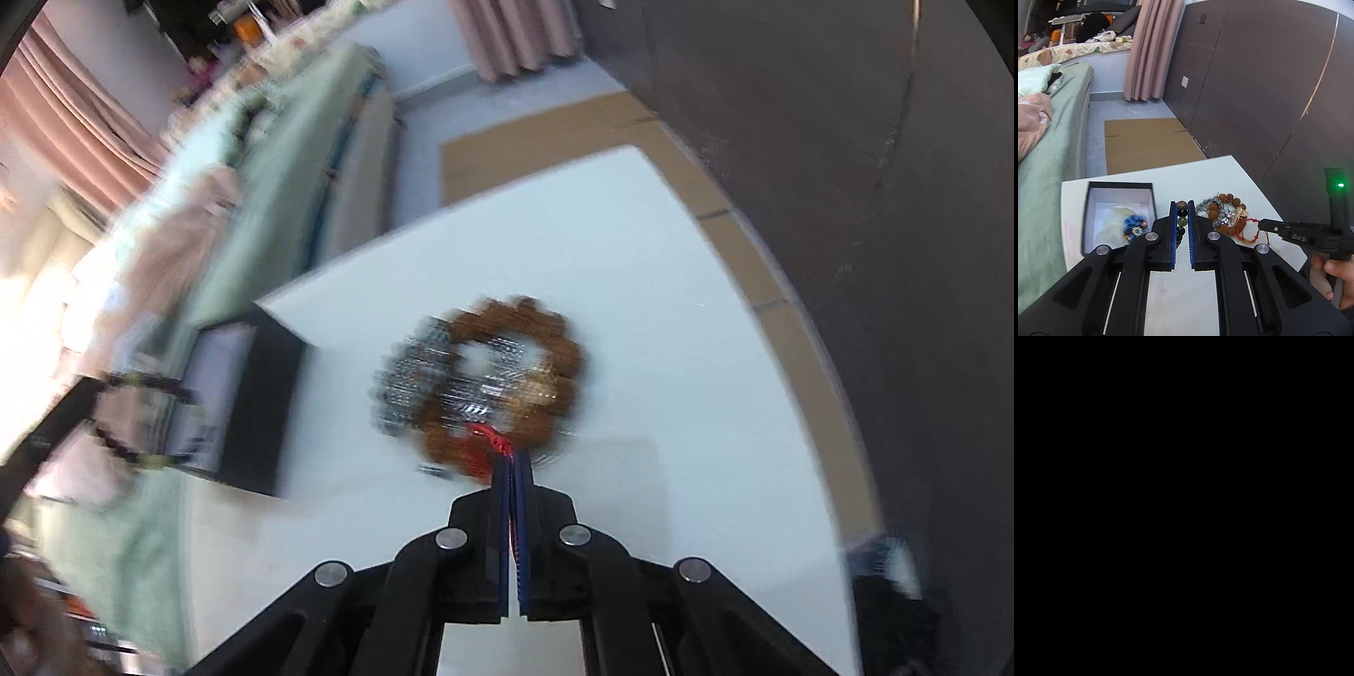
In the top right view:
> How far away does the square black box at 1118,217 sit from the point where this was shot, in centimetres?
24.1 centimetres.
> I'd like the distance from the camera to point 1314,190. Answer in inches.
19.8 inches.
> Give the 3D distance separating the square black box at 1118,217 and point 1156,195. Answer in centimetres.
8.7 centimetres.
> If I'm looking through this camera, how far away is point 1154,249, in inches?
2.8 inches.
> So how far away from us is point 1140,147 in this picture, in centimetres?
106.3 centimetres.
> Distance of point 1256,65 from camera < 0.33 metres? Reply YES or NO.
NO.
